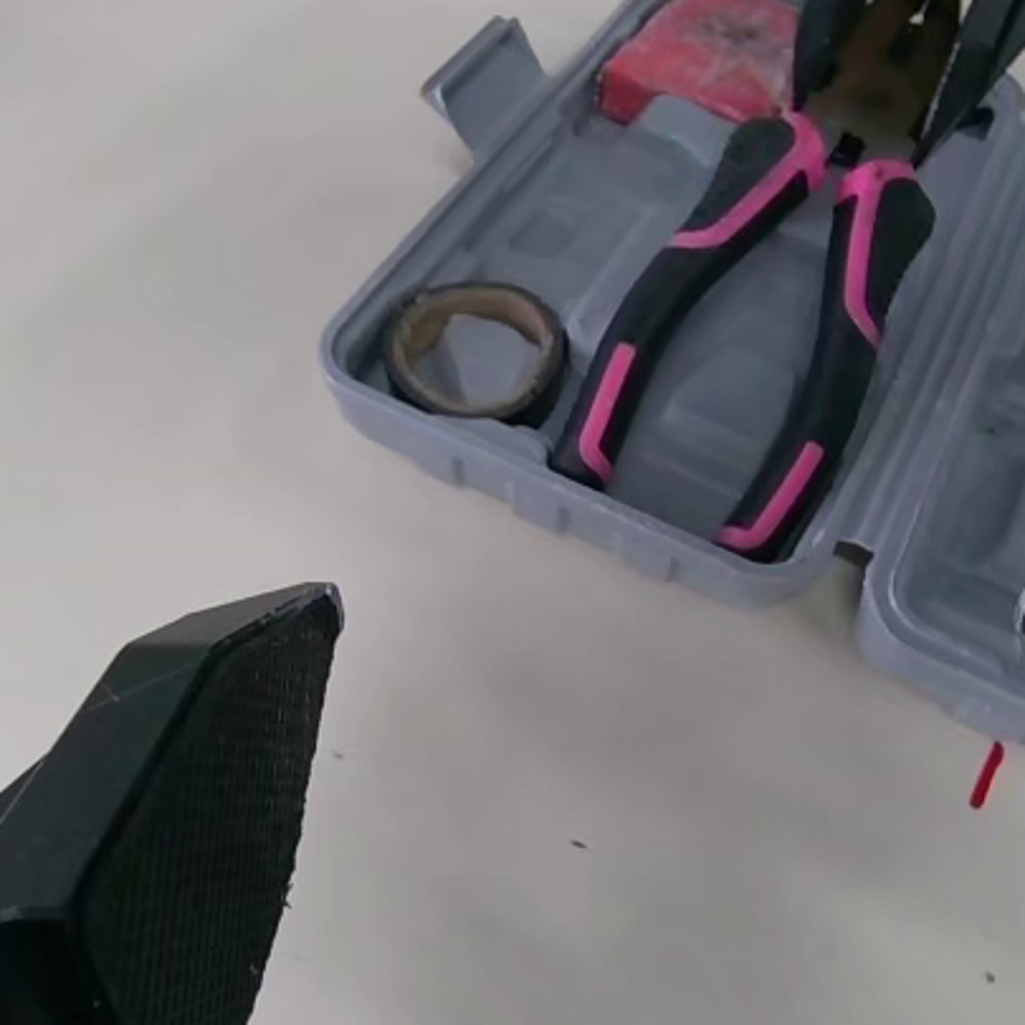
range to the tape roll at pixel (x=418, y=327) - 23.3 centimetres
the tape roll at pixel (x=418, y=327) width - 4.1 centimetres
